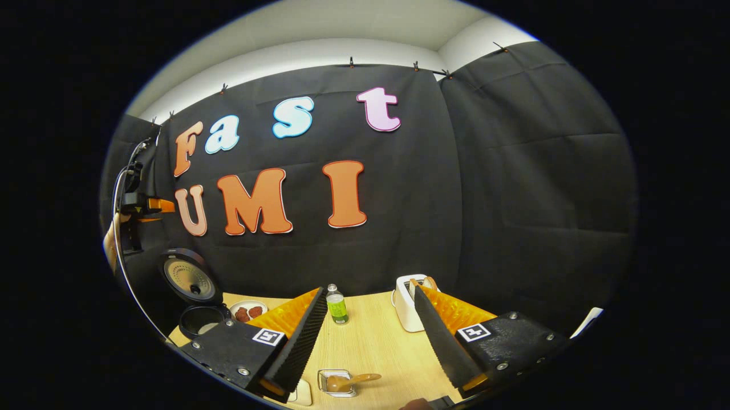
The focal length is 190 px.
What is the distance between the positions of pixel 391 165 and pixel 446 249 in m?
0.549

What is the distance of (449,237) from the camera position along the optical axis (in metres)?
0.851

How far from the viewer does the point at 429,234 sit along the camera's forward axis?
834 mm

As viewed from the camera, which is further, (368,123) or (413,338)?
(368,123)

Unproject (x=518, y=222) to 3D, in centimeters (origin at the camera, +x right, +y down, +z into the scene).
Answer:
(59.8, 6.3, 54.1)

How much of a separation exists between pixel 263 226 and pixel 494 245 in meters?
1.022

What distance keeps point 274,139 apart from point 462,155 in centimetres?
89.7

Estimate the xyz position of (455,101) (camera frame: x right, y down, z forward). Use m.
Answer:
(0.483, -0.673, 0.753)

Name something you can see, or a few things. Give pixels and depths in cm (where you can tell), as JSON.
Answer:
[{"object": "green bottle", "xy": [337, 306], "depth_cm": 52.5}, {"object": "white dish", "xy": [302, 393]}, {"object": "white toaster", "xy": [405, 302], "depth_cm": 46.0}, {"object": "wooden table", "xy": [371, 341], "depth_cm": 43.8}, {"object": "wire chopstick holder", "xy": [337, 385]}]

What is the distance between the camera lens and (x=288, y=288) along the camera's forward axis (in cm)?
76.6

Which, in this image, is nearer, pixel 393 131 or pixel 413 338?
pixel 413 338

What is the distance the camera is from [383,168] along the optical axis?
0.766 m

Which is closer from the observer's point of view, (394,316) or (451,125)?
(394,316)

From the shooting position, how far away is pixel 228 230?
26.87 inches

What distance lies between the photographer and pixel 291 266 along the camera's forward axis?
2.478 feet

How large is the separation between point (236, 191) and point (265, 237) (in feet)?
0.889

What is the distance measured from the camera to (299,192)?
72.2 cm

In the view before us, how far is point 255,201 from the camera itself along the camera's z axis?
685 millimetres
